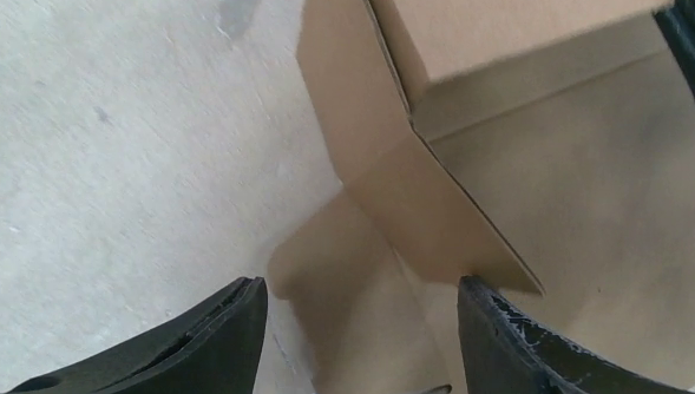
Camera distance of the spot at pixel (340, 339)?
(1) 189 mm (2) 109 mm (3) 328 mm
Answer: (1) 189 mm
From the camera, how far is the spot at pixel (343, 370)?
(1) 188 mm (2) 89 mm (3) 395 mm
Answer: (1) 188 mm
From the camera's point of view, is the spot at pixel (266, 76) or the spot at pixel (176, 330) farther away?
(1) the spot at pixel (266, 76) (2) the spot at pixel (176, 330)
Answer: (1) the spot at pixel (266, 76)
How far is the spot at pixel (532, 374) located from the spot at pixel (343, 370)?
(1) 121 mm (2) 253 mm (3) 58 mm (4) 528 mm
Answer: (1) 121 mm
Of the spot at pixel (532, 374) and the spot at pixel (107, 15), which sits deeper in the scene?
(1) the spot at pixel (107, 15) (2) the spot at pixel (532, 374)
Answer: (1) the spot at pixel (107, 15)
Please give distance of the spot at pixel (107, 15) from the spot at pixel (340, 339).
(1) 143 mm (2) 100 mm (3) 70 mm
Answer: (1) 143 mm
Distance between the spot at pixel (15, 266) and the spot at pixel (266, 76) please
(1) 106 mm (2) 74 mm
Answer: (1) 106 mm
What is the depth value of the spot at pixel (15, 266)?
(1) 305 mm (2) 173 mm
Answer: (2) 173 mm
